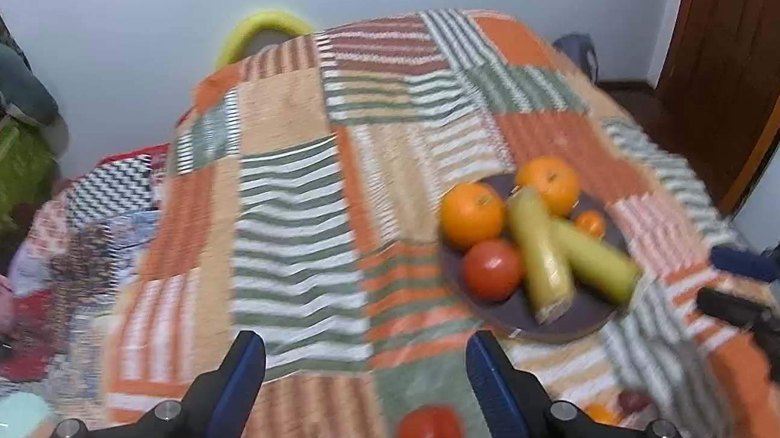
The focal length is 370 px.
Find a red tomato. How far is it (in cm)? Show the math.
Pixel: (491, 268)
Edges: (492, 239), (492, 301)
Span in pixels = 301 - 239 = 62 px
Actual span ≈ 4.9 cm
Distance from the camera = focal length × actual span / span in pixels = 370 × 4.9 / 62 = 29.2 cm
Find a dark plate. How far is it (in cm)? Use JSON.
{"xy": [588, 314], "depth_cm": 27.0}
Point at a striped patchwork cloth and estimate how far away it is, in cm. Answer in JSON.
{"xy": [314, 156], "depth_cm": 43.0}
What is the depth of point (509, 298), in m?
0.29
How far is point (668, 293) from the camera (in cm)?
27.4
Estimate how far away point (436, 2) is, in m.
1.14
